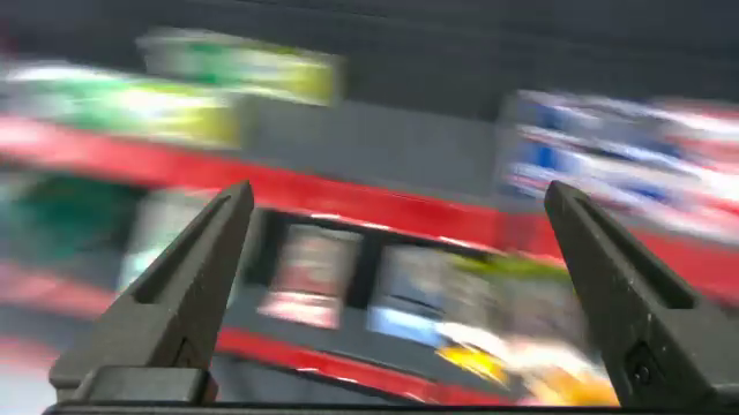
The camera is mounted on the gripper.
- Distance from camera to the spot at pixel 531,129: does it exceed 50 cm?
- no
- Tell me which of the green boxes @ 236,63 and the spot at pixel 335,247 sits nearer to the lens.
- The green boxes @ 236,63 is closer to the camera.
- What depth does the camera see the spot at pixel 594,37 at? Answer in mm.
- About 496 mm.
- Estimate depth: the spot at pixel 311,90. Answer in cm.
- It's about 43.6 cm away.
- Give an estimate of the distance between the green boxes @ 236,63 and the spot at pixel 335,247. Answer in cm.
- I get 42.3 cm.
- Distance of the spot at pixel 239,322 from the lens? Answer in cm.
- It's 69.3 cm away.
